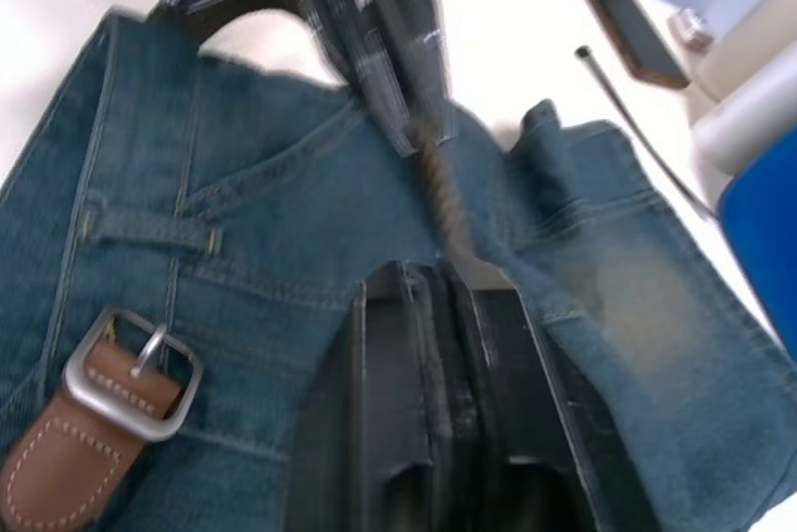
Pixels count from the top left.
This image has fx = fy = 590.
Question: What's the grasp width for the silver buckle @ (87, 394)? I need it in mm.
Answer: Looks like 39mm.

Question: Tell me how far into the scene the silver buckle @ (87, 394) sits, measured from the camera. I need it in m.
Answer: 0.174m or so.

